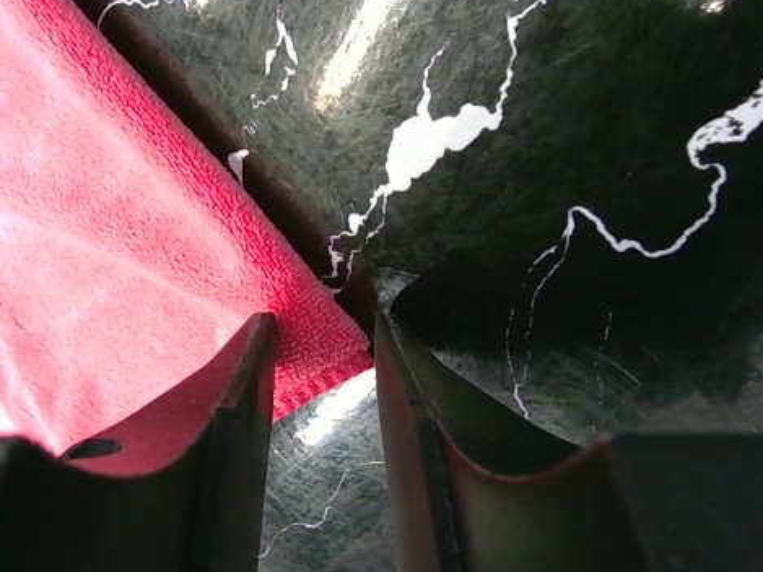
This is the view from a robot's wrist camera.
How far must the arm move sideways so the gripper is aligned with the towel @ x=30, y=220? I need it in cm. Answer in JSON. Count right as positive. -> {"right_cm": -10.1}
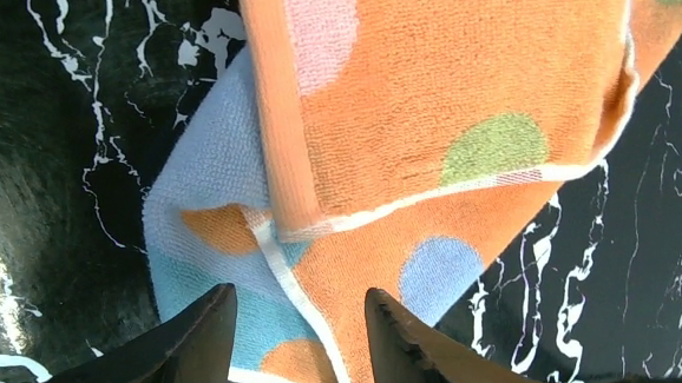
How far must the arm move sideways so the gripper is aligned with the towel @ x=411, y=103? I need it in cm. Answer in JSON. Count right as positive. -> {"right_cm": 3.4}
